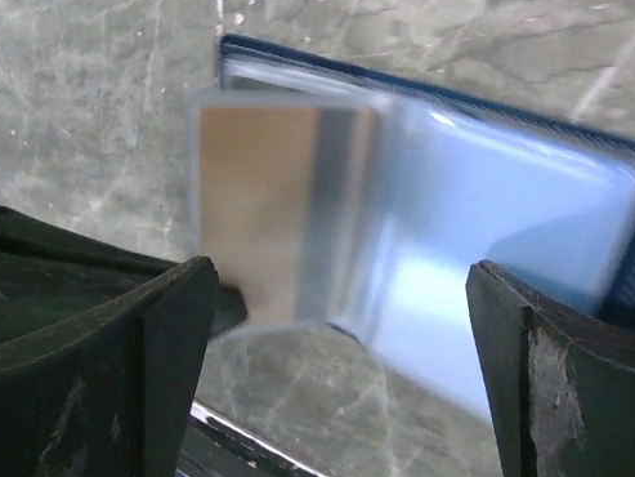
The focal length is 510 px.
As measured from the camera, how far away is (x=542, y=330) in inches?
3.66

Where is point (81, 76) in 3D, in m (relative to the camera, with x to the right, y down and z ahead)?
(-0.110, -0.076, 0.242)

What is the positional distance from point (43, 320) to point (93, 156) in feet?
0.45

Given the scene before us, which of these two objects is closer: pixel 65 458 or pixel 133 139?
pixel 65 458

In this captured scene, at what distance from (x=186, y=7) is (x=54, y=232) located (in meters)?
0.10

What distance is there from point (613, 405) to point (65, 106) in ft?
0.87

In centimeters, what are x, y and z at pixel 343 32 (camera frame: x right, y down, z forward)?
(0.8, -6.8, 16.3)

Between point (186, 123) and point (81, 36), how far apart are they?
6.9 centimetres

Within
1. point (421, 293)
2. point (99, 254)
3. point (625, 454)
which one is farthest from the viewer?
point (421, 293)

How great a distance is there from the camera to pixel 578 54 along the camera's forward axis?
12.8 centimetres

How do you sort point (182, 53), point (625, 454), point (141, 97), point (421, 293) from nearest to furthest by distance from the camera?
point (625, 454) → point (421, 293) → point (182, 53) → point (141, 97)

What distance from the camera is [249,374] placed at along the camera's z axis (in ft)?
0.82

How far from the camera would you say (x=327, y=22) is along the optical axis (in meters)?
0.17

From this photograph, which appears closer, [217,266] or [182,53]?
[217,266]

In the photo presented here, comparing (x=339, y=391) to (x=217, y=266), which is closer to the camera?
(x=217, y=266)

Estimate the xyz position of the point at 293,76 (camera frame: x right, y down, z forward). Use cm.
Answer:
(-0.9, -5.8, 17.9)

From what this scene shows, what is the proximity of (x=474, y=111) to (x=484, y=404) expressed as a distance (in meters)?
0.11

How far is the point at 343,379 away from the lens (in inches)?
8.58

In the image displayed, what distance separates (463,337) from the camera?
177mm

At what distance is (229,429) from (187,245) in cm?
10.2

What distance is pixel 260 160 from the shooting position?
15.5 centimetres

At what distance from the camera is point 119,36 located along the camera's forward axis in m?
0.22

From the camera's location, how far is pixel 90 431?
0.08 m
